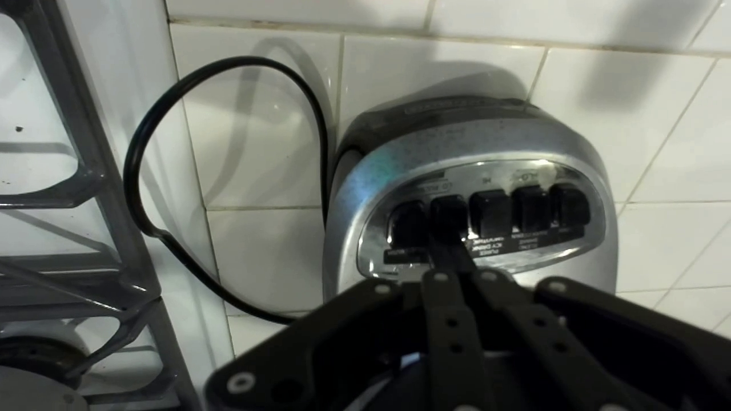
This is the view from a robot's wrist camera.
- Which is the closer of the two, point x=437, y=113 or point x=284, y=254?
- point x=437, y=113
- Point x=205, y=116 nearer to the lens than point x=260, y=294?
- yes
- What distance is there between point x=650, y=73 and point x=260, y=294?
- 30 cm
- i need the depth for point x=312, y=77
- 22 cm
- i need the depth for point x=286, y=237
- 29 cm
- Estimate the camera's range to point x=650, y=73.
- 25 cm
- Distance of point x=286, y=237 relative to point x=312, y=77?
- 12 cm
